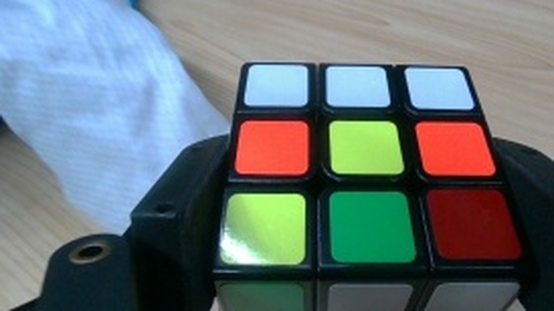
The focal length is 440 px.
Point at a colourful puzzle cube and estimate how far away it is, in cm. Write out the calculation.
Location: (364, 269)
Opposite edges: (224, 214), (517, 219)
Span in the image = √((517 − 224)² + (219 − 214)²) = 293 px
Actual span ≈ 4.8 cm
Depth = focal length × actual span / span in the image = 440 × 4.8 / 293 = 7.2 cm
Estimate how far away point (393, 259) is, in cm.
6.7
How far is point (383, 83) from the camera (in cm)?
9.0
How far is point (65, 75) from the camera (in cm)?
18.1
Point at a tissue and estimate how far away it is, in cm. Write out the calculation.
Location: (65, 57)
Opposite edges: (9, 122), (138, 14)
Span in the image = √((138 − 9)² + (122 − 14)²) = 168 px
Actual span ≈ 7.2 cm
Depth = focal length × actual span / span in the image = 440 × 7.2 / 168 = 18.9 cm
